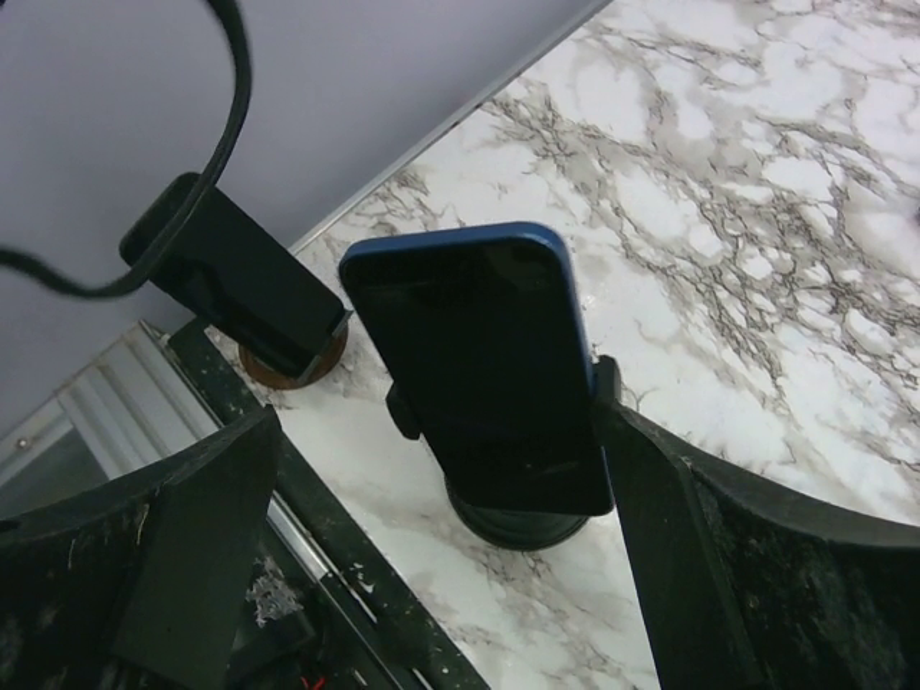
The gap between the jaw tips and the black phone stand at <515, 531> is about two hundred fifty-two millimetres.
